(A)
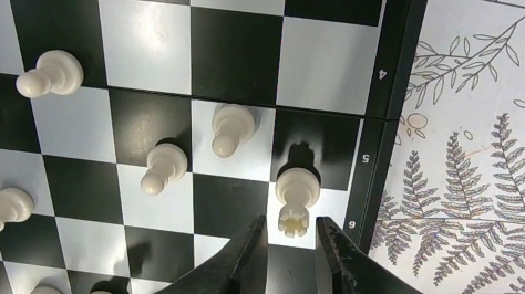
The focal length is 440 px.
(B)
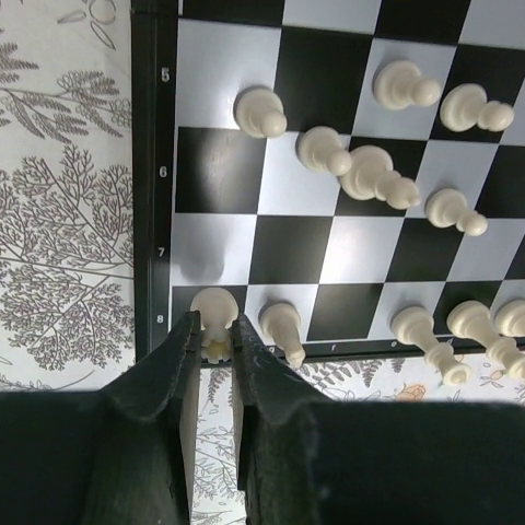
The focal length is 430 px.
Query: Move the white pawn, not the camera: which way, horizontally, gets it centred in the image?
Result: left
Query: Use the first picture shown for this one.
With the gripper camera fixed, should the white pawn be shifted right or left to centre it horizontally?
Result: right
